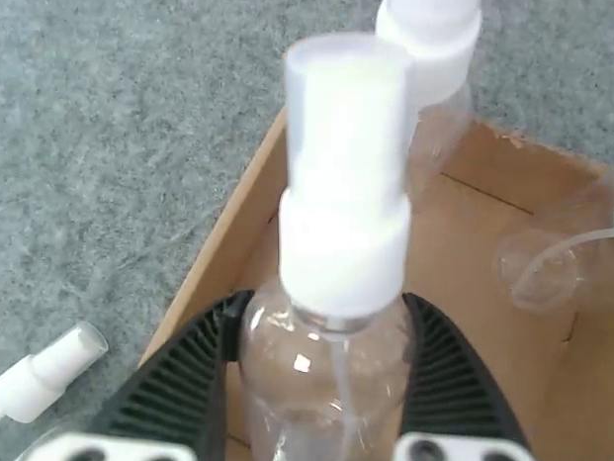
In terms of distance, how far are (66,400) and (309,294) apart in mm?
193

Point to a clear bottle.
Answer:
[327,382]

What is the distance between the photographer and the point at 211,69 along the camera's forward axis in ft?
0.84

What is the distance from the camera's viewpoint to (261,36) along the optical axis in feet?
0.86

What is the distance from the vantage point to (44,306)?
22.7 cm

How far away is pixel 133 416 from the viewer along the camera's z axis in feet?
0.28

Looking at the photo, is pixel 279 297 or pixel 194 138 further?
pixel 194 138

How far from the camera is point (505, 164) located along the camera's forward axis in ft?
0.69

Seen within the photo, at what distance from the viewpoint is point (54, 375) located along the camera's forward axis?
20.7 cm

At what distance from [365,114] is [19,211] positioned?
23.8 cm

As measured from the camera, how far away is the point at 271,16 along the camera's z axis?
26.6 centimetres

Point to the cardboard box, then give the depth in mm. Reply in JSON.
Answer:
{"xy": [225, 243], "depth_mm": 188}

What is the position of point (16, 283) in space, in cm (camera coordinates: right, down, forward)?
(-15.0, 2.7, 23.0)

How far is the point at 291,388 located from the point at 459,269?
145 millimetres

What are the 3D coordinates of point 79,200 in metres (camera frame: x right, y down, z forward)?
(-0.122, -0.016, 0.240)

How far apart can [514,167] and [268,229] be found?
0.408 feet

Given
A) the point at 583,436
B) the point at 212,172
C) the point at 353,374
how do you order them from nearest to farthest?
1. the point at 353,374
2. the point at 583,436
3. the point at 212,172

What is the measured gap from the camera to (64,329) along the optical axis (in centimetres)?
22.3

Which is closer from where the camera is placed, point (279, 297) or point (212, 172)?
point (279, 297)
